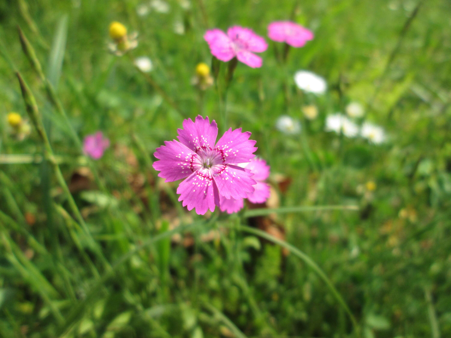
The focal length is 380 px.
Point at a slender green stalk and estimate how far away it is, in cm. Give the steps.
Location: (52, 161)
Opposite edges: (16, 73), (106, 266)
Span in pixels = √((106 - 16)² + (266 - 73)²) = 213 px
Actual span ≈ 4.8 cm
Distance from the camera = focal length × actual span / span in pixels = 380 × 4.8 / 213 = 8.6 cm
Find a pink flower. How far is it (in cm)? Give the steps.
Location: (206, 164)
Opposite edges: (154, 153), (252, 174)
Span in pixels = √((252 - 154)² + (174 - 153)²) = 100 px
Actual span ≈ 2.0 cm
Distance from the camera = focal length × actual span / span in pixels = 380 × 2.0 / 100 = 7.6 cm
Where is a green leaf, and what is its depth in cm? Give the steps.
Location: (99, 199)
Opposite edges: (80, 194), (118, 203)
Span in pixels = √((118 - 80)² + (203 - 194)²) = 39 px
Actual span ≈ 1.4 cm
Distance from the camera = focal length × actual span / span in pixels = 380 × 1.4 / 39 = 13.6 cm
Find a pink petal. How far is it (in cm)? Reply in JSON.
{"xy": [175, 161], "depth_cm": 7.6}
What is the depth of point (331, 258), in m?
0.137
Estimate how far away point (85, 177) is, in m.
0.171
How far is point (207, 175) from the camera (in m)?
0.077
